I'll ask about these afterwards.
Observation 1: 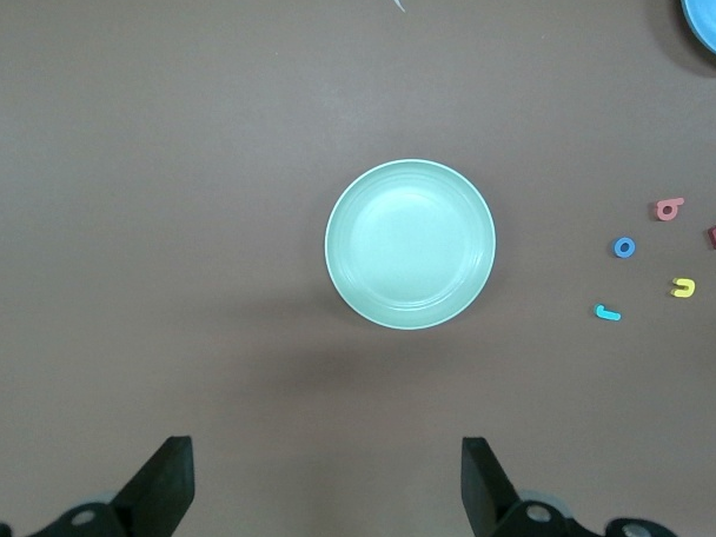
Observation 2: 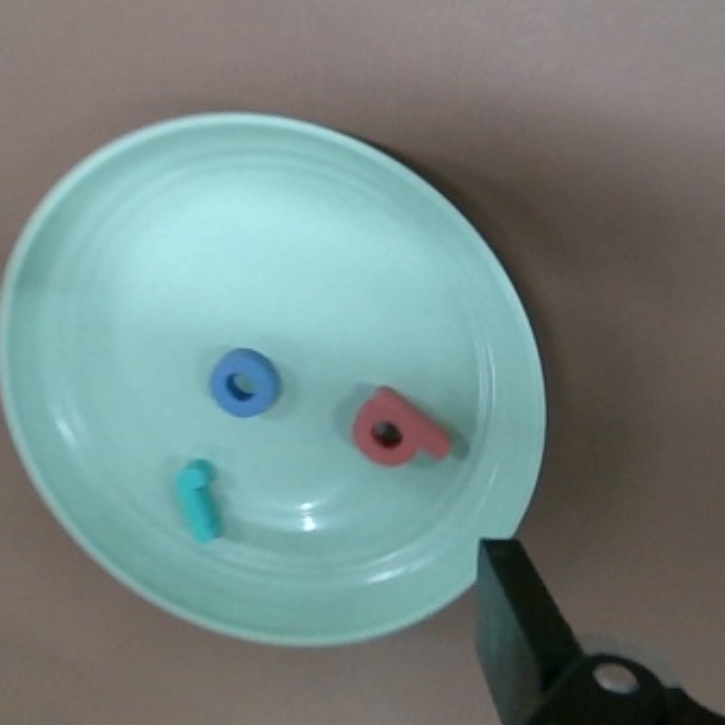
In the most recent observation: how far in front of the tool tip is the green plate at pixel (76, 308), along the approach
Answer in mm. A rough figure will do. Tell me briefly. 156mm forward.
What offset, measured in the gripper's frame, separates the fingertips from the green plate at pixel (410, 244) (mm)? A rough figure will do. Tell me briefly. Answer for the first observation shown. I'd say 74mm to the right, 63mm up and 391mm forward.
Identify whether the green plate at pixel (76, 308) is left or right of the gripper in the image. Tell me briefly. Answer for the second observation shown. For the green plate at pixel (76, 308), it's left.
